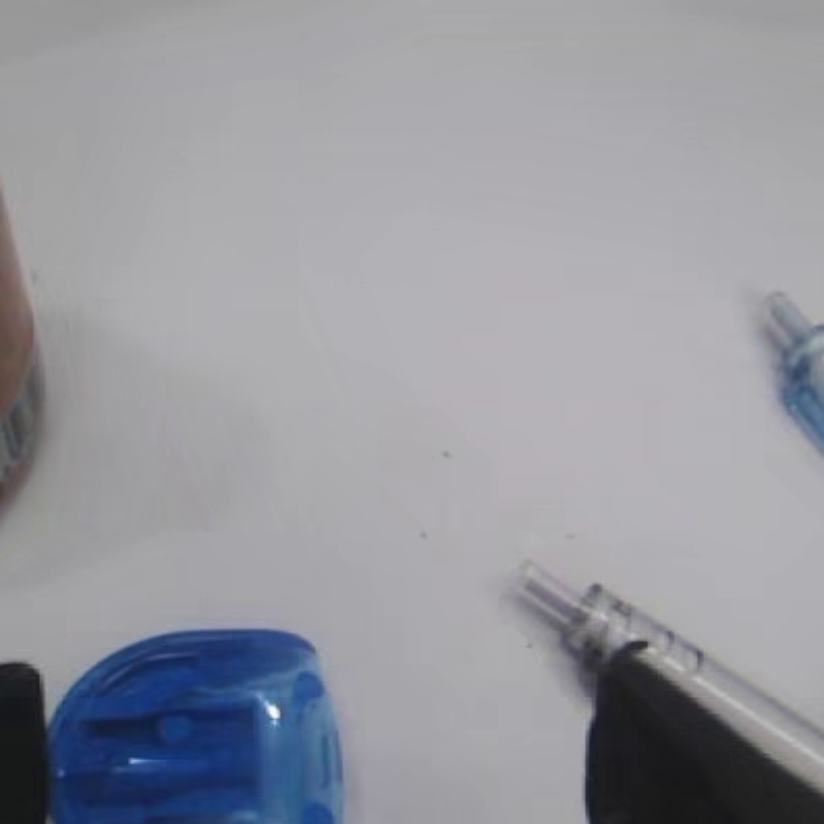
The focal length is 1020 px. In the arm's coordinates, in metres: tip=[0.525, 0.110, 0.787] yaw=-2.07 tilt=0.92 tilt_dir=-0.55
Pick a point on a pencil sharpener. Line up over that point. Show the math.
Pencil sharpener: at (196, 768)
Going straight down, the gripper lands at: (304, 780)
Gap right in the image ≈ -0.015 m
Gap up in the image ≈ 0.001 m
Image right, in the arm's axes = (cos(yaw), sin(yaw)) = (cos(-2.07), sin(-2.07)) = (-0.479, -0.878)
Image up, in the arm's axes = (-sin(yaw), cos(yaw)) = (0.878, -0.479)
Move = gap right · image right + gap up · image up = -0.015 · (-0.479, -0.878) + 0.001 · (0.878, -0.479) = (0.008, 0.013) m
New position = tip + move = (0.525, 0.110) + (0.008, 0.013) = (0.533, 0.123) m
Length of the move = √(0.008² + 0.013²) = 0.015 m
Lined up before the move (within 0.02 m)? 0.015 < 0.02, so yes
